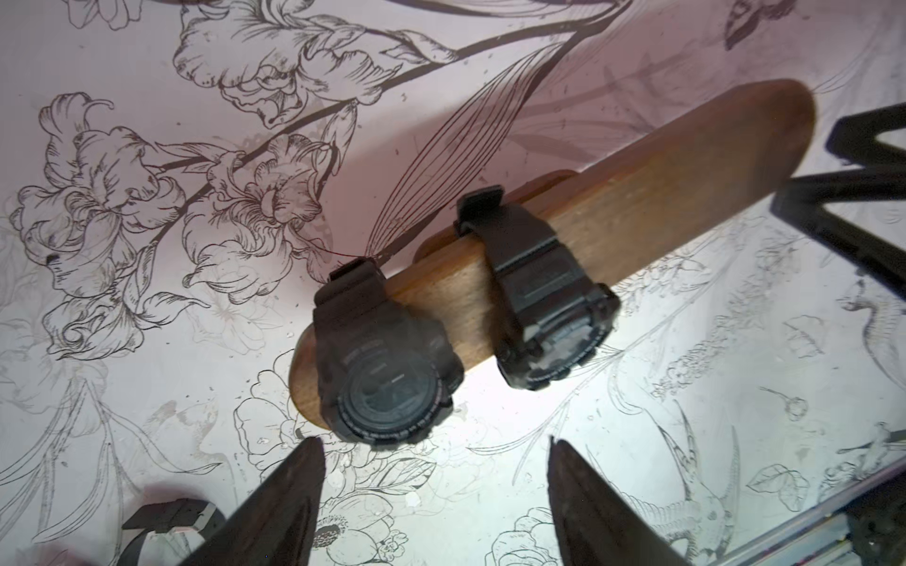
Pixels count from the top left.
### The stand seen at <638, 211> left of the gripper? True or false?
False.

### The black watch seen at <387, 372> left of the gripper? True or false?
True.

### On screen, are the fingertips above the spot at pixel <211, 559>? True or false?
True.

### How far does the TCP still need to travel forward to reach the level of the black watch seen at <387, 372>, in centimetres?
1.9 cm or so.

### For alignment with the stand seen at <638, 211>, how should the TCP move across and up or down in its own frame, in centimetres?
You'd move 8.4 cm right and 5.1 cm up.

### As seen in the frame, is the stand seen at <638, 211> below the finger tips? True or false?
False.

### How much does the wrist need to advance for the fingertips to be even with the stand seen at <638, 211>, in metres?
Approximately 0.069 m.

